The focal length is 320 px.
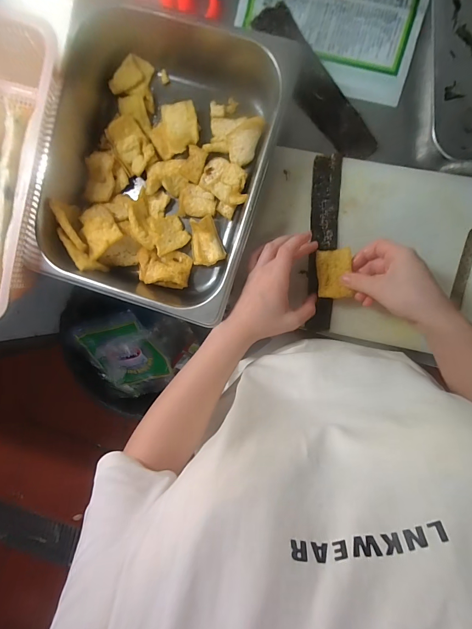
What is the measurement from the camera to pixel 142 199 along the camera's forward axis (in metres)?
0.436

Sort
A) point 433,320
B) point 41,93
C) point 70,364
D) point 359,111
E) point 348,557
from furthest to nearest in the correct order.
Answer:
1. point 70,364
2. point 359,111
3. point 41,93
4. point 433,320
5. point 348,557

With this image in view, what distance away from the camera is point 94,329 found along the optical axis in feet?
2.764

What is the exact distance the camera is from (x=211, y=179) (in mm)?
430

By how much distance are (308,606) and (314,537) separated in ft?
0.101

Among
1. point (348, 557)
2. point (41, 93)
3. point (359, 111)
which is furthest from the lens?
point (359, 111)

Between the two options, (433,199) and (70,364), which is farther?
(70,364)

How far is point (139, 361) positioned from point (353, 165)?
694 millimetres

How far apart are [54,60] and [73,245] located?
196 mm

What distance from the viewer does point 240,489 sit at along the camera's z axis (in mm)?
187

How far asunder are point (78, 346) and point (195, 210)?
1.988ft

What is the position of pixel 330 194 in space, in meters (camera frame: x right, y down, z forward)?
(0.118, -0.148, 0.413)

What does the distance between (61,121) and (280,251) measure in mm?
307

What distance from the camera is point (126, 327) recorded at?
2.519 ft

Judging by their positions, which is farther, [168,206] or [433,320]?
[168,206]

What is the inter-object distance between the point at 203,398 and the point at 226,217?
24.0 cm

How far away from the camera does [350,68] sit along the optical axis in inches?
16.32

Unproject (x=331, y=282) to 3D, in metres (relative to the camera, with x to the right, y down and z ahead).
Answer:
(0.116, -0.038, 0.396)

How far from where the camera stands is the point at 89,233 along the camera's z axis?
41.6 centimetres

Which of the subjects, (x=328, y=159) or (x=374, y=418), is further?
(x=328, y=159)

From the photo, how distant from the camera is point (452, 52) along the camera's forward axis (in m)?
0.403

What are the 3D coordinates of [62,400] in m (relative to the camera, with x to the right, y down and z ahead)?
(-0.948, 0.473, 1.719)

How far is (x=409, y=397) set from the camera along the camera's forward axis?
0.771 ft
